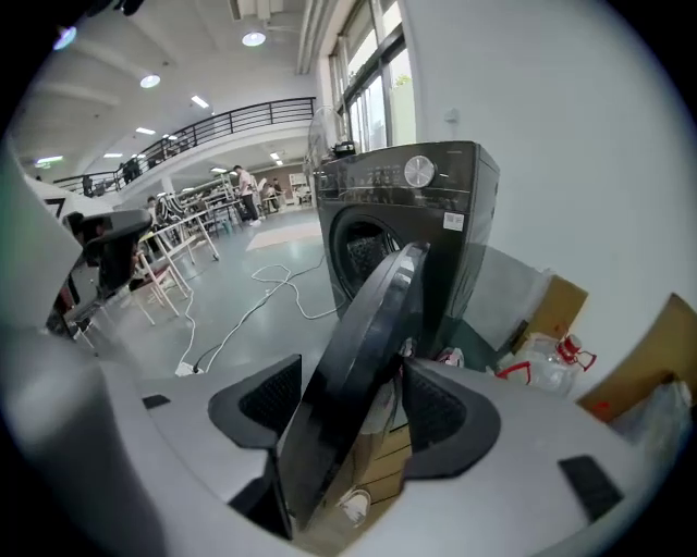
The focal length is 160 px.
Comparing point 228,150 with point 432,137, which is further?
point 228,150

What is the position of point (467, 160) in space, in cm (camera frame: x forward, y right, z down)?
(22.2, 21.1, -21.3)

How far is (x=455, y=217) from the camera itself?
28.6 cm

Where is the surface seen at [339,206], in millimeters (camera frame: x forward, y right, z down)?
(553, -41, -255)

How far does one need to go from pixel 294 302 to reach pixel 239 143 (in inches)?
218.56

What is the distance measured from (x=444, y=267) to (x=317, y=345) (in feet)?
2.55

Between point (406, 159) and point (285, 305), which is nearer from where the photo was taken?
point (406, 159)

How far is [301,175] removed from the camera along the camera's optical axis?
6.28m

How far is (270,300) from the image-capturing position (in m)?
1.24

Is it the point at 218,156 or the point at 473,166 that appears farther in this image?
the point at 218,156

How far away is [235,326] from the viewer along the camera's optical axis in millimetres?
1006

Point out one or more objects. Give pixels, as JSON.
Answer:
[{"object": "door", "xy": [359, 359]}]

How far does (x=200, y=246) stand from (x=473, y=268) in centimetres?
467.6

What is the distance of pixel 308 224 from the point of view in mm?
3243

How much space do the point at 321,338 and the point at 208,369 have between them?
2.348ft

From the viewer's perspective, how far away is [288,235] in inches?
106.88

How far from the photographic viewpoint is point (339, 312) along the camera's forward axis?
38.68 inches

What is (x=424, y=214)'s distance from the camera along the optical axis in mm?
335
